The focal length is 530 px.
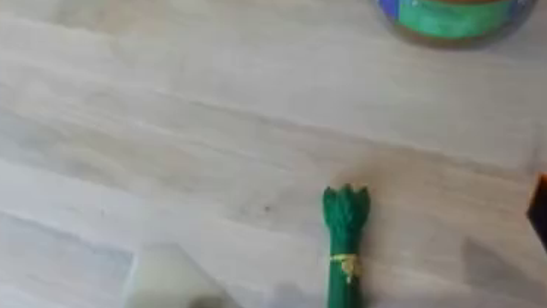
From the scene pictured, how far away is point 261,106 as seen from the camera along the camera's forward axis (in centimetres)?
44.3

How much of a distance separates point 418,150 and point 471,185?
4.6 cm

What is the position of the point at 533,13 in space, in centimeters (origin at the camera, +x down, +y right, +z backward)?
(-11.1, 20.7, -42.9)

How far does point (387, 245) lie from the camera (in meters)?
0.384

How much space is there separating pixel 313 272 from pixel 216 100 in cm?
16.6

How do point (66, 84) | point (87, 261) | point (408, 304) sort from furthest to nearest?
point (66, 84) > point (87, 261) > point (408, 304)

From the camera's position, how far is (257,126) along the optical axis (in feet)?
1.433

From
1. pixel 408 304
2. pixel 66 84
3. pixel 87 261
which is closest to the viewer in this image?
pixel 408 304

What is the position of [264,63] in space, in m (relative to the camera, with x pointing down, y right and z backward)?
(-0.076, -0.007, -0.456)

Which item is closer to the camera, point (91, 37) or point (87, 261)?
point (87, 261)

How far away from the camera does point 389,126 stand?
41.6 centimetres

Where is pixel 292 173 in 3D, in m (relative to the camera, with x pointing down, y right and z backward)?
(0.016, 0.015, -0.417)

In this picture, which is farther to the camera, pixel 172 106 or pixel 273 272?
pixel 172 106

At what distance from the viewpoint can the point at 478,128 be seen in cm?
40.3

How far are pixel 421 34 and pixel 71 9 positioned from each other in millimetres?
323

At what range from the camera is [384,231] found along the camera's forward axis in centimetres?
38.8

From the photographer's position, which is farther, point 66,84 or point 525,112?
point 66,84

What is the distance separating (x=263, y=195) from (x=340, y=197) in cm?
6.7

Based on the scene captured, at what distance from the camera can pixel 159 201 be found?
0.429 m

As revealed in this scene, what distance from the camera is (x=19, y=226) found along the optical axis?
0.444m

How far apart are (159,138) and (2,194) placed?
14.5 cm

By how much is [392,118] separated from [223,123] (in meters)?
0.136

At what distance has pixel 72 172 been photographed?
1.487 ft
